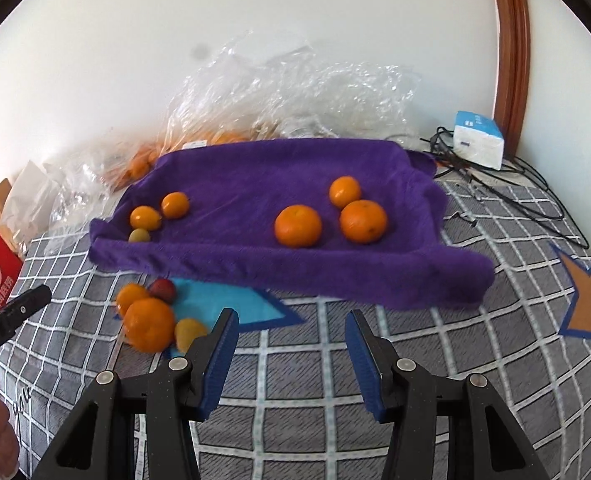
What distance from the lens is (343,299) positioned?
18.6 cm

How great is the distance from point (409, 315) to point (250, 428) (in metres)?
0.134

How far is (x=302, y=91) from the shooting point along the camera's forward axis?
0.365 m

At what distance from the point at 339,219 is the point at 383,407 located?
0.647 ft

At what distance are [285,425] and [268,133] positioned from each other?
1.177 feet

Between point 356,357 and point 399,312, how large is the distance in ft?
0.320

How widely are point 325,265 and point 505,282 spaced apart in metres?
0.161

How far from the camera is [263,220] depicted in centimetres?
25.7

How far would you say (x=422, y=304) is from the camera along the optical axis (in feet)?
0.554

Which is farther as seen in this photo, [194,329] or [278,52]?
[278,52]

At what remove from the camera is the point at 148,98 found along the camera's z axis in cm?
39.9

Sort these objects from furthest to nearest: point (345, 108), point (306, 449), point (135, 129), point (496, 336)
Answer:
1. point (135, 129)
2. point (345, 108)
3. point (496, 336)
4. point (306, 449)

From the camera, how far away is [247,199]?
287mm

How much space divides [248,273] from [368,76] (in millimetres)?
327

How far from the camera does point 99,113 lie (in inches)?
15.76

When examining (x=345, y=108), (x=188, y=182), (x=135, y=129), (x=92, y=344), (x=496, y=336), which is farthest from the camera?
(x=135, y=129)

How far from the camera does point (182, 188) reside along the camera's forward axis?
1.073ft

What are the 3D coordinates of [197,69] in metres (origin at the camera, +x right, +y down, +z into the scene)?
(-0.180, -0.320, 0.376)

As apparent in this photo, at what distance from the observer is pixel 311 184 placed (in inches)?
11.69

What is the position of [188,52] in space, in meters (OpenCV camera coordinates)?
(-0.196, -0.350, 0.351)

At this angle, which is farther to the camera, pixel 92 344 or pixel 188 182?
pixel 188 182

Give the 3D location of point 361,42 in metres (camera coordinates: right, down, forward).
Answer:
(0.118, -0.354, 0.345)

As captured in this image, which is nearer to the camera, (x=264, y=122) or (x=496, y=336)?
(x=496, y=336)
